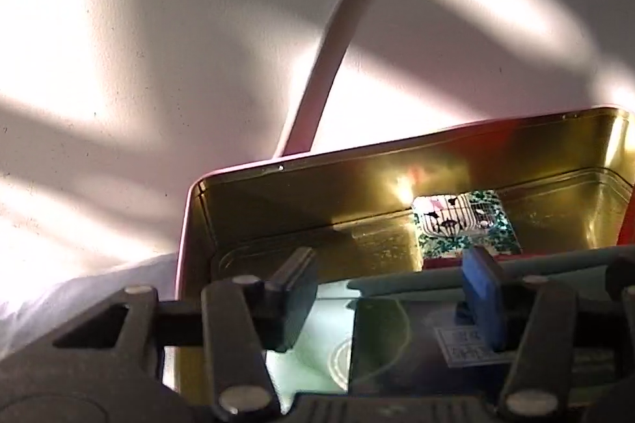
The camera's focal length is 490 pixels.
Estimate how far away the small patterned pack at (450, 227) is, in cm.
30.8
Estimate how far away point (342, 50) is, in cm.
29.1
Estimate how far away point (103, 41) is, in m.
0.229
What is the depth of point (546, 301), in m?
0.092
